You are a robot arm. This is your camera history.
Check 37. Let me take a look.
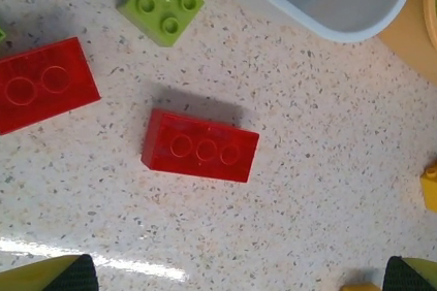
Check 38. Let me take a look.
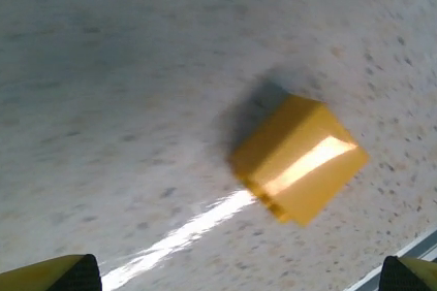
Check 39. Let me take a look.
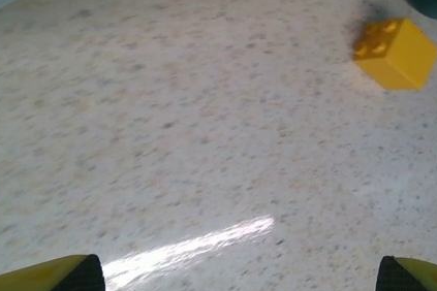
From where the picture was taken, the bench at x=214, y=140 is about 244 millimeters away.
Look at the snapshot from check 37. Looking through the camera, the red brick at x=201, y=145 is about 230 millimeters away.
